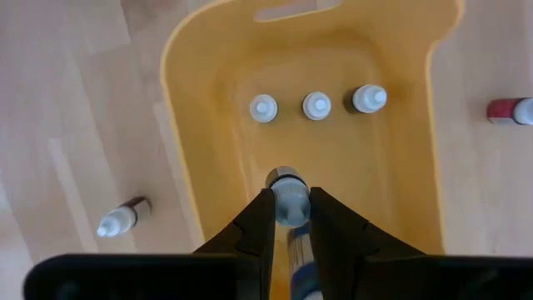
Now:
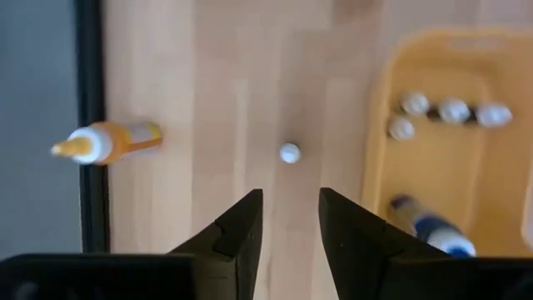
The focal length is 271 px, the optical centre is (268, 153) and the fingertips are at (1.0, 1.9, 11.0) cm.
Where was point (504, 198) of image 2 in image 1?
[419, 186]
